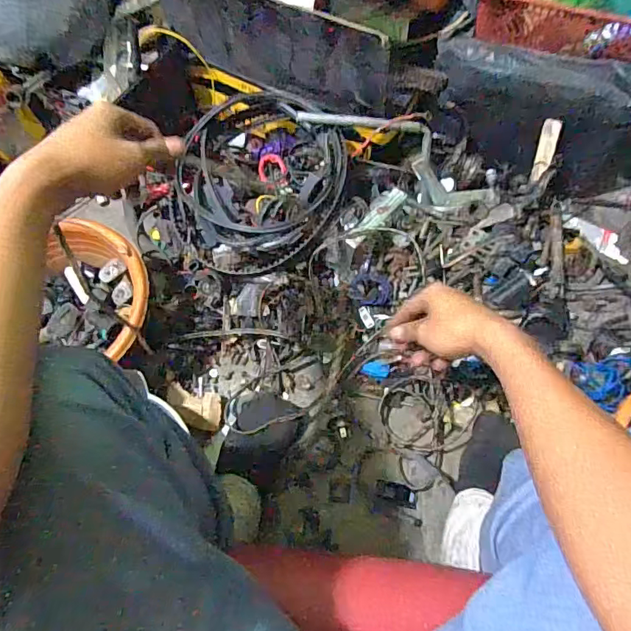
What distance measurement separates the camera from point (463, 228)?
0.81 m

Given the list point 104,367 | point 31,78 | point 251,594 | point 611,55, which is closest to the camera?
point 104,367

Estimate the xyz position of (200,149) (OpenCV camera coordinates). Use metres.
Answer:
(-0.188, -0.271, 0.764)

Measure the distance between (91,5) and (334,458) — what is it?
82.5 cm

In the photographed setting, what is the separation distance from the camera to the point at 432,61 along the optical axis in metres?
0.75

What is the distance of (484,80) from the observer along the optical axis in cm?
75.4

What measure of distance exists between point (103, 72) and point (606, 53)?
79.3cm

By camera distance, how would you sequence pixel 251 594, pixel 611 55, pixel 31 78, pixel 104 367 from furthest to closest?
pixel 31 78, pixel 611 55, pixel 251 594, pixel 104 367

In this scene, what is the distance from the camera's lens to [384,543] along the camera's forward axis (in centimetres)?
70.2

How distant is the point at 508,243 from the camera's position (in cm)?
77.6

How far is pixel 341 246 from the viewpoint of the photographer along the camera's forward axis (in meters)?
0.74

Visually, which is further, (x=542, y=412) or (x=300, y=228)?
(x=300, y=228)

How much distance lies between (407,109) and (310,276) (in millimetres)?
330

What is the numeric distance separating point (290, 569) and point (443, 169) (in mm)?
674

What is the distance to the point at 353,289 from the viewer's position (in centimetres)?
75.4

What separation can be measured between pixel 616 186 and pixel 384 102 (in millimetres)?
457

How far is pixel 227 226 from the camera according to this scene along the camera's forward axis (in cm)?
74.4

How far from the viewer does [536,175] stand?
81.2 centimetres

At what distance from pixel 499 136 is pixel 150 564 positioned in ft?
2.55

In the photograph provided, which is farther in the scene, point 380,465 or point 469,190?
point 469,190

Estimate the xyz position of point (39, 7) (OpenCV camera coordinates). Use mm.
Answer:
(-433, -484, 708)

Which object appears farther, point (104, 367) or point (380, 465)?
point (380, 465)

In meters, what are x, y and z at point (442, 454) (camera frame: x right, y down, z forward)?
(0.182, 0.197, 0.727)
